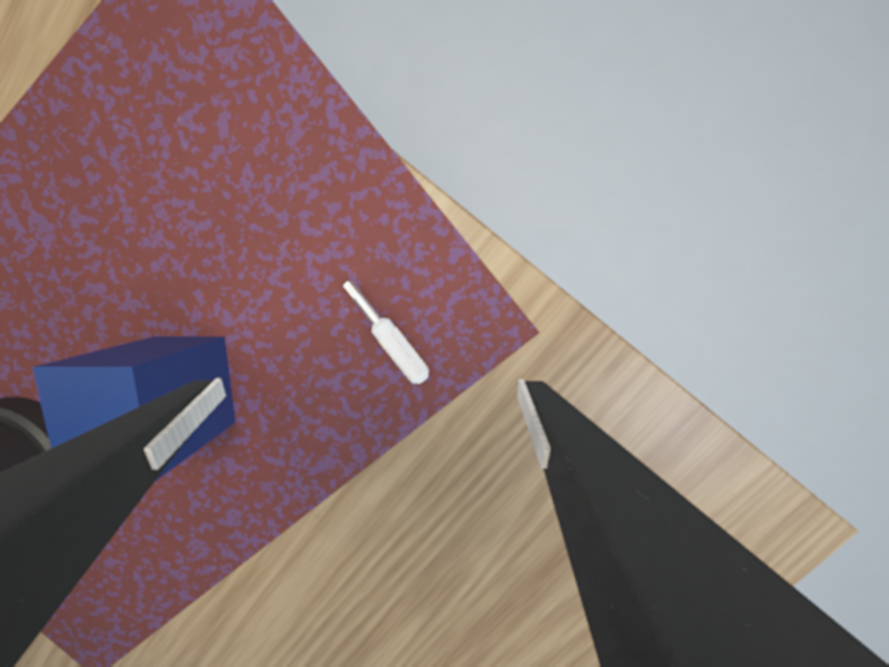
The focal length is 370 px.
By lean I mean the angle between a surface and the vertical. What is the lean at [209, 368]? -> Approximately 0°
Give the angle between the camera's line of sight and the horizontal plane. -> Approximately 79°
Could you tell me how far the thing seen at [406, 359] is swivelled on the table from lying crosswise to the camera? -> Approximately 53°
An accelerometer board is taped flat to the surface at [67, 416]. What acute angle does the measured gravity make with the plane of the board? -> Approximately 90°
